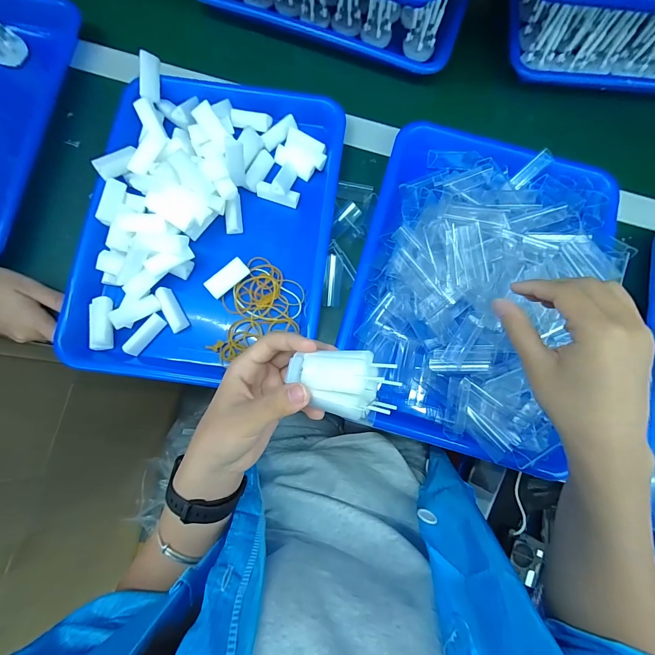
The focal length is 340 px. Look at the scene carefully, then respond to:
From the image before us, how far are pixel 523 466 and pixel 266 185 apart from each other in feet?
1.218

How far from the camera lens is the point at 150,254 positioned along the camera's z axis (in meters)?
0.332

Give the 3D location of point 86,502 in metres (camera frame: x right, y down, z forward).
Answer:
(-0.430, 0.313, 0.607)

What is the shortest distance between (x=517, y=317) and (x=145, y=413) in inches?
28.46

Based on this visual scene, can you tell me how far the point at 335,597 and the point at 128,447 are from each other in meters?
0.599

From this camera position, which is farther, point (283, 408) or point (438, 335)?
point (438, 335)

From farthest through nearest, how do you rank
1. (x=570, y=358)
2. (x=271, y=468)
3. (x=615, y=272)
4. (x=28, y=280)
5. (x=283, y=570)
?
(x=271, y=468)
(x=28, y=280)
(x=615, y=272)
(x=283, y=570)
(x=570, y=358)

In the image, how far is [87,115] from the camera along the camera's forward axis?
409mm

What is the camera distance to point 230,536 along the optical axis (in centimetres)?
27.3

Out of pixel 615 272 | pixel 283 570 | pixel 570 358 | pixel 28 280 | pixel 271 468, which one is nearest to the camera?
pixel 570 358

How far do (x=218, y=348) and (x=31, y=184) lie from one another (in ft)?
0.931

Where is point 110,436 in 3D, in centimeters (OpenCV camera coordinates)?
(-40.6, 20.3, 63.6)

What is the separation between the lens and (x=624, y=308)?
218 mm

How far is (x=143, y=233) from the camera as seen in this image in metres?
0.331

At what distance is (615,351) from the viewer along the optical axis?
20.4 centimetres

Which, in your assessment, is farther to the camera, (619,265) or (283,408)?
(619,265)

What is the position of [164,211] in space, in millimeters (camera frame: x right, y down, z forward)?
(-161, -114, 334)

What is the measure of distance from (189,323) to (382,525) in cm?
27.8

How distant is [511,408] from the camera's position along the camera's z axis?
32.0 cm

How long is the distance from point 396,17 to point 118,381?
0.722 meters

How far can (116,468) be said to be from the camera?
2.155 feet

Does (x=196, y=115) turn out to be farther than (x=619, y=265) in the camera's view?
Yes

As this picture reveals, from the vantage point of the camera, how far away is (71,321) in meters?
0.331
